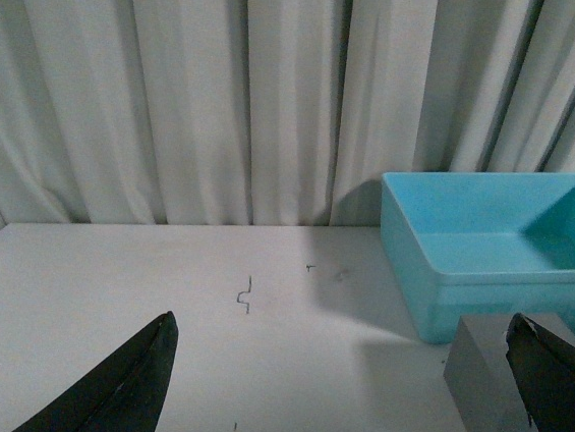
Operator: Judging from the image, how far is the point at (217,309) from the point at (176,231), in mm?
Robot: About 191 millimetres.
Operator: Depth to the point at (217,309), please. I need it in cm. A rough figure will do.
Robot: Approximately 48 centimetres.
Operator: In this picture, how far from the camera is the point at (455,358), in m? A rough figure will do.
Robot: Roughly 0.36 metres from the viewpoint.
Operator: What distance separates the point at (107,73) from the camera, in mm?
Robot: Somewhere near 518 millimetres.
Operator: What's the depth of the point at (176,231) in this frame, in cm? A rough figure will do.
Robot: It's 63 centimetres away.
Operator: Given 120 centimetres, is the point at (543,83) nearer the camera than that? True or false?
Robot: true
